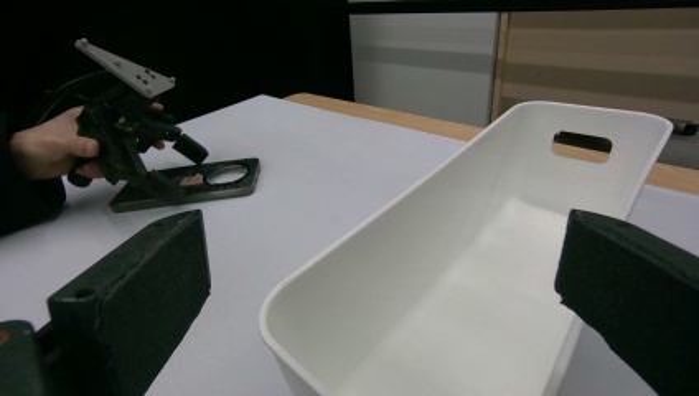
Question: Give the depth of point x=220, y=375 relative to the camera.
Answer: 21.7 cm

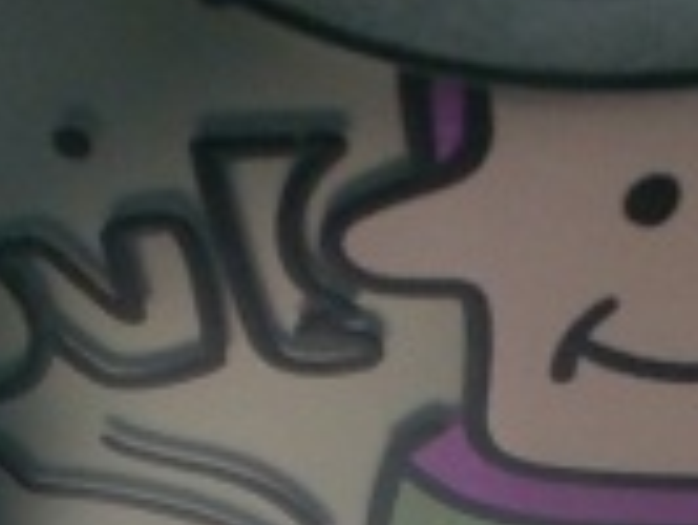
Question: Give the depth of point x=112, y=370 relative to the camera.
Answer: 5.8 cm

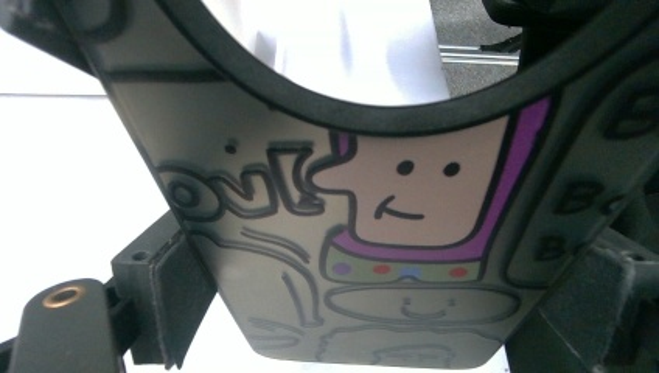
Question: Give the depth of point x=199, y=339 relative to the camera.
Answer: 15.9 cm

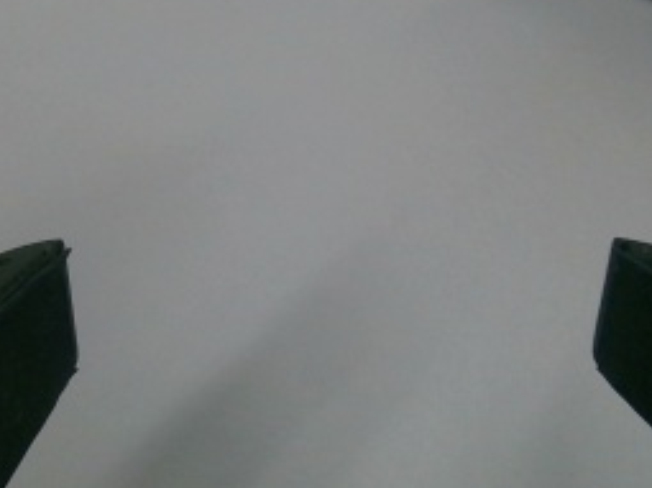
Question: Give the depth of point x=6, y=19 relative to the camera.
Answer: 22.7 cm

